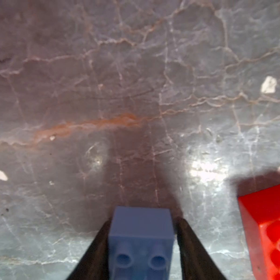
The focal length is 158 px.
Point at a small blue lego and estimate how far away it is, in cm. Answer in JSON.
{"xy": [141, 240], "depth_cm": 7.2}
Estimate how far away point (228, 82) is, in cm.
7.2
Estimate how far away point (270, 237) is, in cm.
7.3
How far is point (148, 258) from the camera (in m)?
0.074
